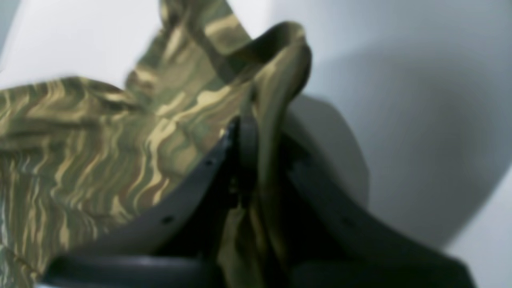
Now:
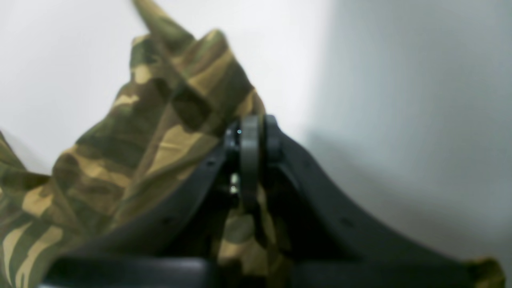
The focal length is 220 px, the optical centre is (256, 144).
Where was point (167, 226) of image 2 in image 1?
on the gripper
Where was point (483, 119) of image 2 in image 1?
[359, 136]
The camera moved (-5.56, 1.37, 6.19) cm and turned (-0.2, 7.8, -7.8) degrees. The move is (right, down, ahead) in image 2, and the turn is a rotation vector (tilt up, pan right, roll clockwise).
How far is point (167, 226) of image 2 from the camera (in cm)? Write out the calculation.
Match in image 1: it moves with the camera, so can't triangulate
Estimated depth ≈ 5.6 cm
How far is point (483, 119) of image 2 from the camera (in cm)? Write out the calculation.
Match in image 1: (359, 136)
Lens distortion: small
With the camera's turn undone = (359, 136) rotated by (0.2, -7.8, 7.8) degrees = (325, 147)
Parallax in x = 325 - 483 = -158 px
Pixels from centre = 325 - 256 = 69 px
Depth = (focal length · move right - pixels from centre · move ahead) / parallax = (220 · (-5.56) - 69 · 6.19) / (-158) = (-1223.2 - 427.11) / (-158) = -1650.31 / (-158) = 10.4 cm
